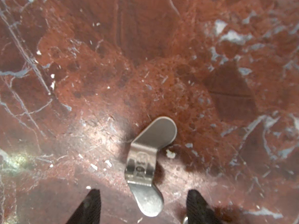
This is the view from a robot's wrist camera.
**Question:** What distance along the pointing axis separates the jaws from the small silver metal wing nut near (x=142, y=164), in mm?
**Answer:** 7 mm

**Question:** I want to point straight at the small silver metal wing nut near (x=142, y=164). In my camera view, up or down?
**Answer:** Up

